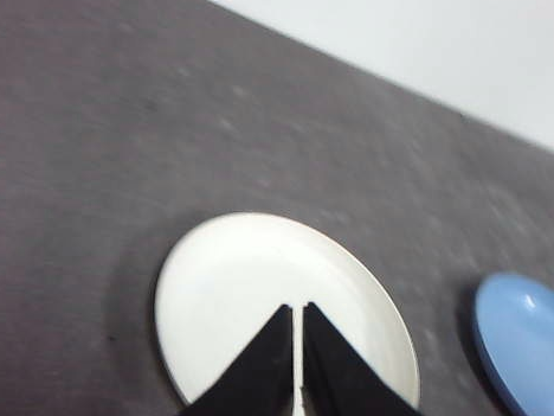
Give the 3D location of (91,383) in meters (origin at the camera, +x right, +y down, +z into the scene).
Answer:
(-0.104, 0.098, 0.311)

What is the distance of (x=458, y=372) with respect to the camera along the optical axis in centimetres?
46.0

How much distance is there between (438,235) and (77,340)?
0.41m

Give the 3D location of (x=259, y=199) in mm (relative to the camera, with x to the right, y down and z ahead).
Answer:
(-16, -8, 491)

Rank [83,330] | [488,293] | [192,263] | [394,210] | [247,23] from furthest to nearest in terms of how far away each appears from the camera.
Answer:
1. [247,23]
2. [394,210]
3. [488,293]
4. [192,263]
5. [83,330]

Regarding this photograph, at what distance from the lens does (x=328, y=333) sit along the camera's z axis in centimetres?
10.5

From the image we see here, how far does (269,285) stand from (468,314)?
22.2 cm

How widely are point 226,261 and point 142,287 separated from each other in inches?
2.74

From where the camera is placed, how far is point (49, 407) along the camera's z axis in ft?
0.96

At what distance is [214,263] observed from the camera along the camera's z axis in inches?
15.92

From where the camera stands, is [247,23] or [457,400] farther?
[247,23]

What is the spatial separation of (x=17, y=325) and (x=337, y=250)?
0.25 m

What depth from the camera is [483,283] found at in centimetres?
51.9

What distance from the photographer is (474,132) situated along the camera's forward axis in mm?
863

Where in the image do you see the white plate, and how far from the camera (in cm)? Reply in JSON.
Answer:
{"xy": [256, 298], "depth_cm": 40.7}

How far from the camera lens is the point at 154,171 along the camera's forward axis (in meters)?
0.45

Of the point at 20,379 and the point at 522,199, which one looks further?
the point at 522,199

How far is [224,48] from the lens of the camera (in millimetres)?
651
